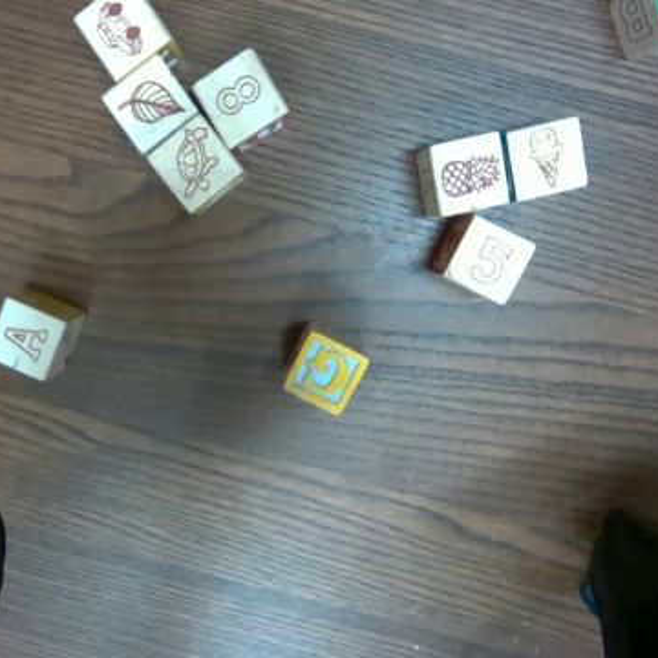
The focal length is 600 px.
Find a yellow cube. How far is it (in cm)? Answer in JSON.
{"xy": [324, 368], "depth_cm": 26.5}
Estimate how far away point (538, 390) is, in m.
0.295
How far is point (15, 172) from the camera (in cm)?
28.4
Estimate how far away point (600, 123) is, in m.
0.272
